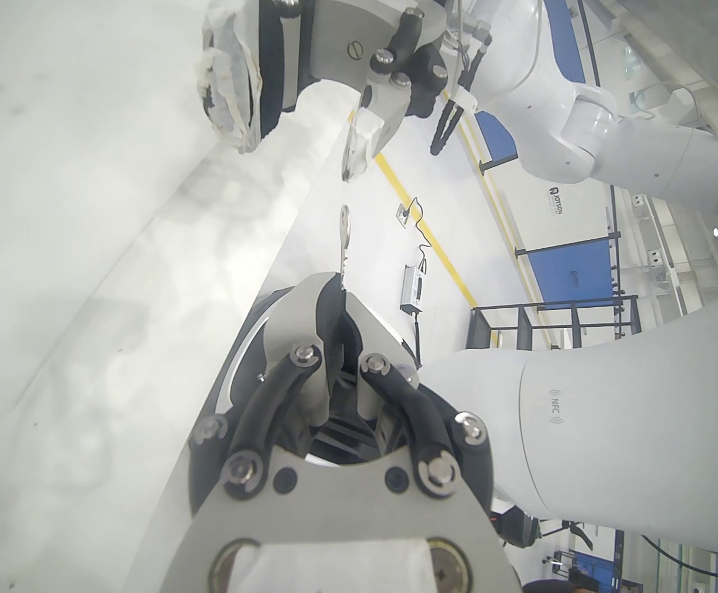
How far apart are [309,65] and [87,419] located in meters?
0.252

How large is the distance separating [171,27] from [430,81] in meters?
0.257

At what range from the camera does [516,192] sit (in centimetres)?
304.1

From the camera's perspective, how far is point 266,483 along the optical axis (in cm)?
6.1

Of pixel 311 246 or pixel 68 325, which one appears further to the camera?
pixel 311 246

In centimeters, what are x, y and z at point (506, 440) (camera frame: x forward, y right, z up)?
(32.0, 19.4, -17.7)

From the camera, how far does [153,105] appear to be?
20.3 cm

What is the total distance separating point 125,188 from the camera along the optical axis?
0.614 ft

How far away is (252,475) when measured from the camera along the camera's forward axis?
0.198ft

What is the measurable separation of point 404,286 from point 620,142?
132.2cm

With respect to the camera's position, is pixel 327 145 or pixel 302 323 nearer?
pixel 302 323

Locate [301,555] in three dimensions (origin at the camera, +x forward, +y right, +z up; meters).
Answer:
(0.052, -0.010, -0.053)

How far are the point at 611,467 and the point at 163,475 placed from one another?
0.402 meters

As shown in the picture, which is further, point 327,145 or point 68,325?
point 327,145

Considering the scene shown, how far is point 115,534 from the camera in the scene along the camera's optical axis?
0.161 meters

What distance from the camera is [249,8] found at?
0.105 meters

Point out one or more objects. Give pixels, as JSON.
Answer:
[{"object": "thin silver key", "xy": [344, 236]}]

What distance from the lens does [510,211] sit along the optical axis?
327.2 centimetres
